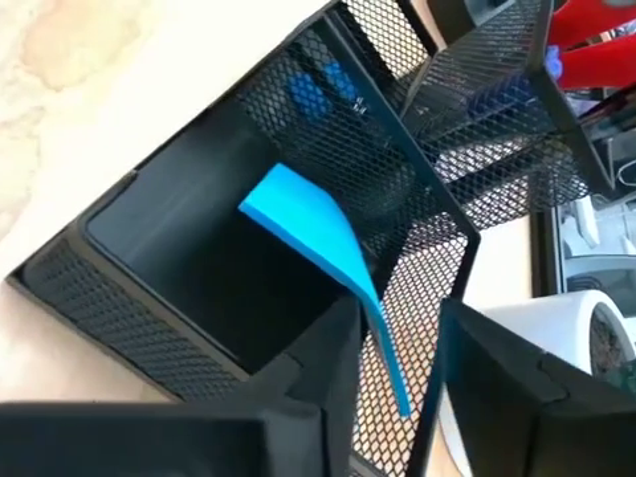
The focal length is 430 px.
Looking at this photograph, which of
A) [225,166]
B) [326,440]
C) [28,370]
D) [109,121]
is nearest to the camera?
[326,440]

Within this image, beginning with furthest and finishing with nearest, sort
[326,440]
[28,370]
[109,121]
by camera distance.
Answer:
[109,121], [28,370], [326,440]

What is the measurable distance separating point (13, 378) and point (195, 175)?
0.07 m

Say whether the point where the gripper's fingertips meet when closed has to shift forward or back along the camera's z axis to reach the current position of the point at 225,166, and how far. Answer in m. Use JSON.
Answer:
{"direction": "forward", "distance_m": 0.043}

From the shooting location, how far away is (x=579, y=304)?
18.6cm

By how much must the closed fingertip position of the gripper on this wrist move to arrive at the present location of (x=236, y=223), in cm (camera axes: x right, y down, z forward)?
(-4.7, -2.4, 4.0)

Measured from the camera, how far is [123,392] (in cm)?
11.7

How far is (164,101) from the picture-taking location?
144 millimetres

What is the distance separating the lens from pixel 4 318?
4.12 inches

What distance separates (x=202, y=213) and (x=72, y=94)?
48 mm

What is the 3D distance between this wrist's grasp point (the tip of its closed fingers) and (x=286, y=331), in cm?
5.3

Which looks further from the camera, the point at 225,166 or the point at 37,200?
the point at 225,166

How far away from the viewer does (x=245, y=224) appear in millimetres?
148

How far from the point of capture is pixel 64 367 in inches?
4.31

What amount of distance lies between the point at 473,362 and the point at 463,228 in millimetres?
95

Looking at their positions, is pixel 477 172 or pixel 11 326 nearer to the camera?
pixel 11 326

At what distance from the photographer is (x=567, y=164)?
0.15m

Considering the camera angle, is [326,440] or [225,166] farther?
[225,166]

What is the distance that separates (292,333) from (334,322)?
0.07 metres

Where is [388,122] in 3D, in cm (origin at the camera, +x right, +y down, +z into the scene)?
(2.5, -4.1, 14.9)

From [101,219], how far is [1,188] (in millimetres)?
22

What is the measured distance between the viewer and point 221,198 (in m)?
0.15

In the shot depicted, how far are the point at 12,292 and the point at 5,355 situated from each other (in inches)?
0.57

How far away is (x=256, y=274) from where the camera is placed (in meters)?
0.15

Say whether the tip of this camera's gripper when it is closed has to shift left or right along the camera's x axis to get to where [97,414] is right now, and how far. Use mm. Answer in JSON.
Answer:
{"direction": "left", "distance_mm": 38}

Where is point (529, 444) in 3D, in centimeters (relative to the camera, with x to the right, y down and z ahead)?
(3.0, 2.9, 5.8)

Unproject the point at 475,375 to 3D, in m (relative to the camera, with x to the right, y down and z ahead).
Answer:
(0.029, 0.025, 0.077)
